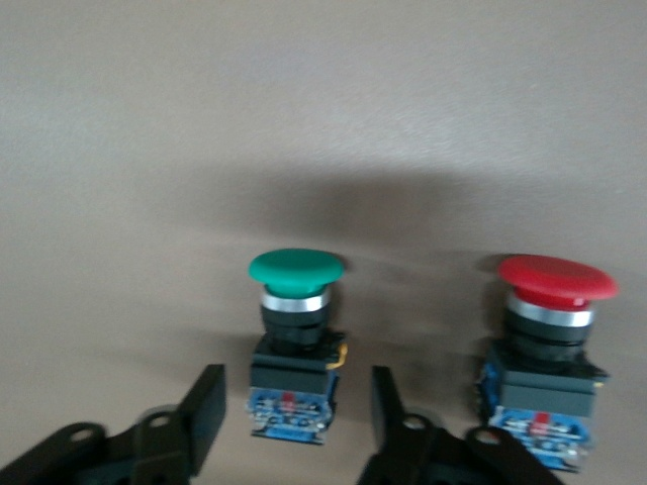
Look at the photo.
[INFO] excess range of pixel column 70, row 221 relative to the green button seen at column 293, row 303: 42 millimeters
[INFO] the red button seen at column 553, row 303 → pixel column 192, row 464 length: 132 millimeters
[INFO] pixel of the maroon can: not in view
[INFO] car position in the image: not visible
